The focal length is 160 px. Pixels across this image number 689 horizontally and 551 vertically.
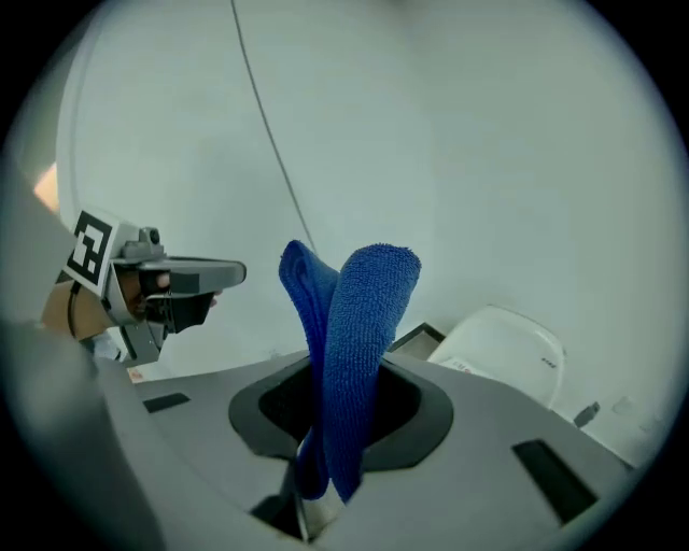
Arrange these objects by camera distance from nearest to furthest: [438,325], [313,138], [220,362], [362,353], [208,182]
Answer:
[362,353]
[208,182]
[313,138]
[220,362]
[438,325]

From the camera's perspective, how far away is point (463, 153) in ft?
1.721

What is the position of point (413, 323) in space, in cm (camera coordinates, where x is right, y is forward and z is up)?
(47.7, 104.8, -34.7)

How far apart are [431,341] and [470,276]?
0.565 m

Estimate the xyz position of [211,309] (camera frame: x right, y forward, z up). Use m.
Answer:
(-0.450, 0.453, -0.122)

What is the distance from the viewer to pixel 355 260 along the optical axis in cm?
8.8

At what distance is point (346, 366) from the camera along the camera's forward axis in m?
0.071

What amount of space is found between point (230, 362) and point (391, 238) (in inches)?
34.15

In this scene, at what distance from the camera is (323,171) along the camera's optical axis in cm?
47.9

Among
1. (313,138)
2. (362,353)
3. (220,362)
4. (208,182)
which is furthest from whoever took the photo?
(220,362)

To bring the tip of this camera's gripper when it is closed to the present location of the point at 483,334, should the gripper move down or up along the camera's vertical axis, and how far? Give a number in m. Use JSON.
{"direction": "down", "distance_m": 0.142}

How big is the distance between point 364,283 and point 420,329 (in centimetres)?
121.3

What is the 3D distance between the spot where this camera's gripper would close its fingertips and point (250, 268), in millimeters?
480

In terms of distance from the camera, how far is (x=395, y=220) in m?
0.682

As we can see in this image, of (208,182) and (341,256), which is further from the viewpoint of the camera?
(341,256)

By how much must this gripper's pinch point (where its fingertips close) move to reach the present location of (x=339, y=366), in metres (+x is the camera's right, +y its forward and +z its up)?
(0.004, -0.034, 0.008)

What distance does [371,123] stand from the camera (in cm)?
47.7

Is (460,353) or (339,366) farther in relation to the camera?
(460,353)

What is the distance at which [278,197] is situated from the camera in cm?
44.9

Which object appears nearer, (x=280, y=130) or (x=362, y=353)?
(x=362, y=353)

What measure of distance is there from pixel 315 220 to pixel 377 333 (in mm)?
509

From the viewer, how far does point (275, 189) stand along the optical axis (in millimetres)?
436

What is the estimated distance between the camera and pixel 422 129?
575 millimetres

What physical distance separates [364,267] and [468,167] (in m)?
0.837

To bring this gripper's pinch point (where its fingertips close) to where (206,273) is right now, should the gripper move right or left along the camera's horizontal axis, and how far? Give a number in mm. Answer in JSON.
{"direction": "left", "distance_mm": 124}

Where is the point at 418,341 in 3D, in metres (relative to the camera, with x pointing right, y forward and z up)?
(0.516, 1.040, -0.482)

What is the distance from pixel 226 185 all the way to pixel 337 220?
369 mm
